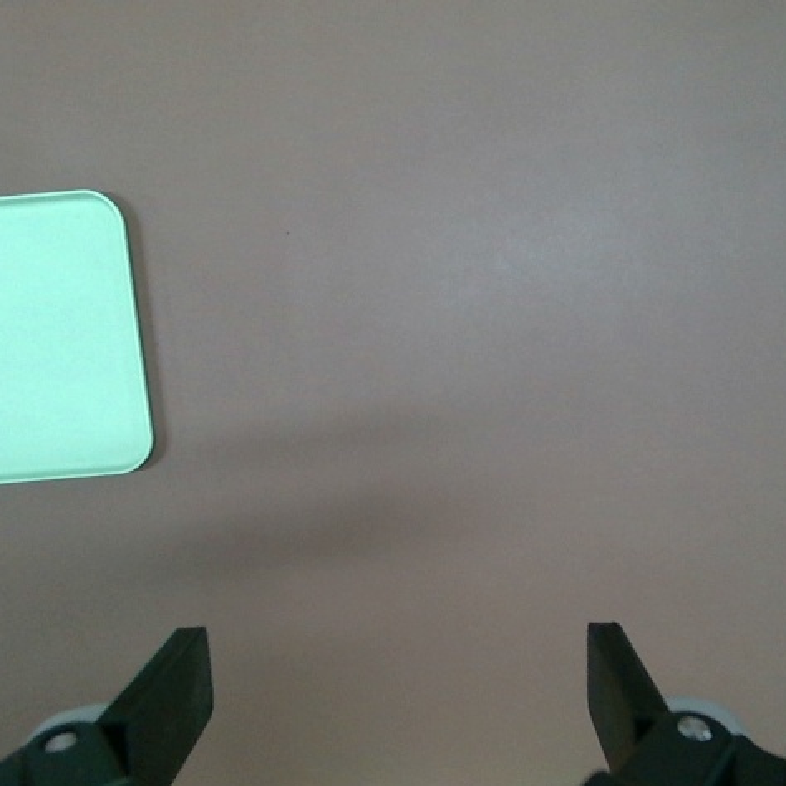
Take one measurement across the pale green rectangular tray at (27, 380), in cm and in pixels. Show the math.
Actual size: about 26.8 cm
Opposite edges: (9, 197), (31, 480)
Size in pixels = sqrt((31 - 9)^2 + (480 - 197)^2) = 284 px
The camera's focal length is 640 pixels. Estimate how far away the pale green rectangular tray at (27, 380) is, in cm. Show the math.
Distance = focal length * actual size / size in pixels = 640 * 26.8 / 284 = 60.4 cm
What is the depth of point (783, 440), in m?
0.620
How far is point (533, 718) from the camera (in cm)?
65.2
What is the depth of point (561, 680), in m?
0.648
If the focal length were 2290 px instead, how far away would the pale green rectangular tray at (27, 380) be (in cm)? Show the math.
Distance = focal length * actual size / size in pixels = 2290 * 26.8 / 284 = 216.1 cm
